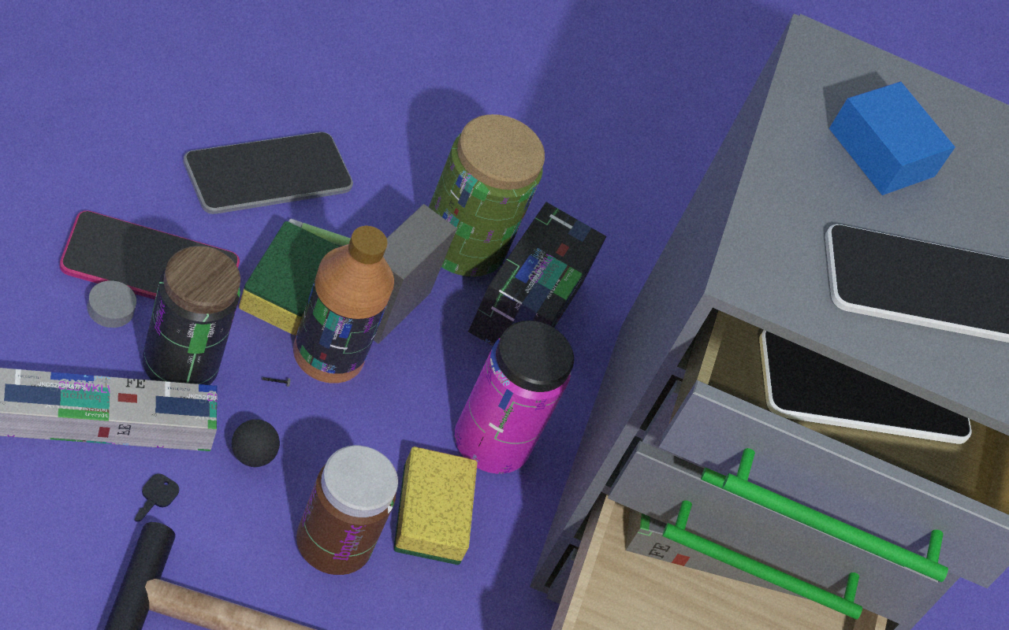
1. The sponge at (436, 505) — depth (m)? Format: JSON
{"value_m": 1.63}
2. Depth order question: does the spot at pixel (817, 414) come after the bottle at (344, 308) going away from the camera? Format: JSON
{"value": false}
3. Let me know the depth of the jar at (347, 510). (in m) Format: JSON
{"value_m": 1.52}
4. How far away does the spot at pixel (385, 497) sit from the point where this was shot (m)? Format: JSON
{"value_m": 1.53}
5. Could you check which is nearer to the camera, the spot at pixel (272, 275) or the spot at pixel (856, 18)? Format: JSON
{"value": "spot at pixel (272, 275)"}
